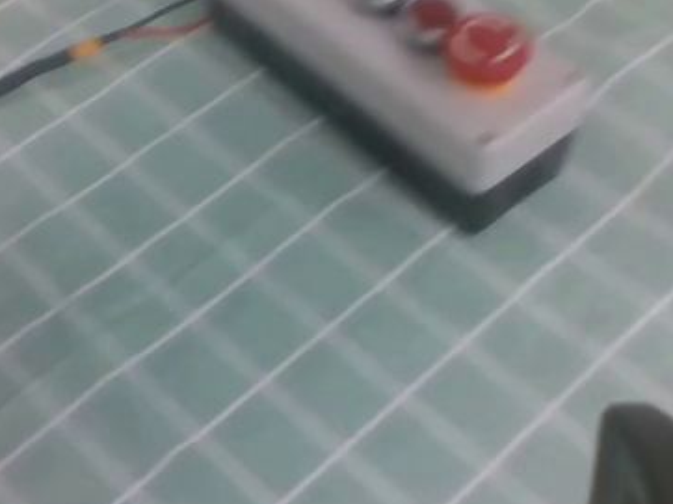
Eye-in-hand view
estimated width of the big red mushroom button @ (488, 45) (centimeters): 3.6
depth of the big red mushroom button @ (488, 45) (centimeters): 50.3
